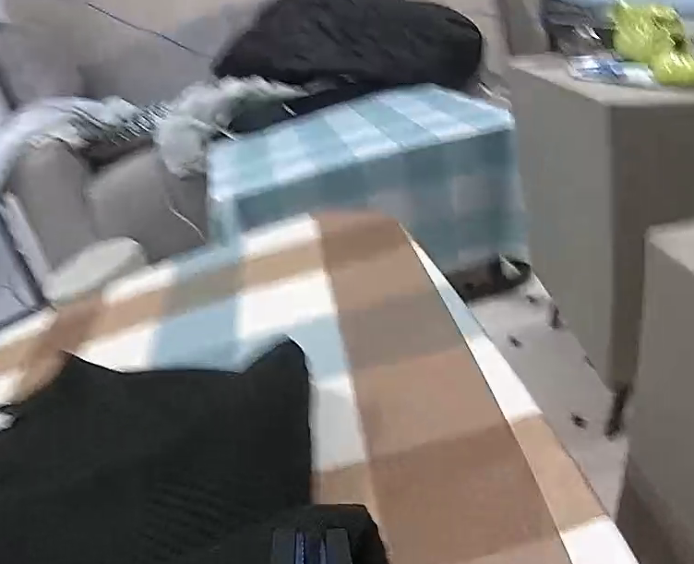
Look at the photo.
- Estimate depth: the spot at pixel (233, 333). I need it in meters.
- Looks like 0.418 meters.
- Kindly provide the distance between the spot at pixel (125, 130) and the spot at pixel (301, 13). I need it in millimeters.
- Estimated: 732 millimeters.
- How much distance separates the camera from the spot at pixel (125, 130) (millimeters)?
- Estimated at 1762 millimeters.
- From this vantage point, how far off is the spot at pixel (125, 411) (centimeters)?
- I'd estimate 33.4 centimeters.
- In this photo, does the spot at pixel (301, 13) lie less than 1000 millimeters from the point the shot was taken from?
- Nope.
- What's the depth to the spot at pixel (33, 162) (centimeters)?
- That's 157.3 centimeters.
